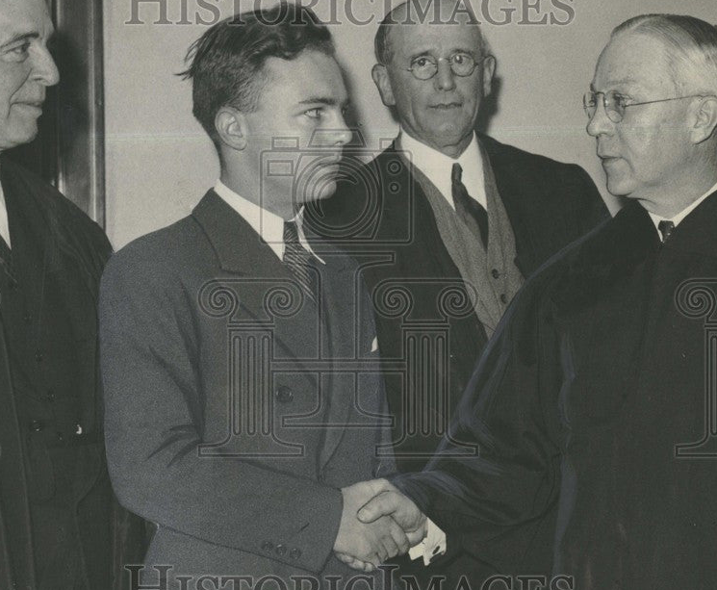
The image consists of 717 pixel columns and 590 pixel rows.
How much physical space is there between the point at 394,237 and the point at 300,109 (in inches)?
19.6

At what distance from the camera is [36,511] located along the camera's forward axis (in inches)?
155

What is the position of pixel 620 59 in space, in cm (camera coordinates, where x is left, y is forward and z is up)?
(-82, 394, 73)

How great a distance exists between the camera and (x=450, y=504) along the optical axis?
3941 mm

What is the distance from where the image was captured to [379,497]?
3.91 meters

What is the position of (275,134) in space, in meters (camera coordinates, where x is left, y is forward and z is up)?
(0.26, 3.94, 0.50)

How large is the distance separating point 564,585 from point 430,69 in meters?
1.68

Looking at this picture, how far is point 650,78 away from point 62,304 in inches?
77.4

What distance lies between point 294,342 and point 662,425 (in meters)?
1.16

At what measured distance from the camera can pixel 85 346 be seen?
155 inches

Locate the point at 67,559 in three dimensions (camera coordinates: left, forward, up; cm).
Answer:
(92, 396, -84)

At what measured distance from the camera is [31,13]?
13.1ft

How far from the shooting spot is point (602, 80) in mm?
3960

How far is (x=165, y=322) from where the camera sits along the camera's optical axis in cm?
387

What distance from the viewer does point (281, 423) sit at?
3892 mm

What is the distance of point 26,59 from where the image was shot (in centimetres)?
397

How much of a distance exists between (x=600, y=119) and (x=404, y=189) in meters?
0.65

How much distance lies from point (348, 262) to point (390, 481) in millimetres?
700
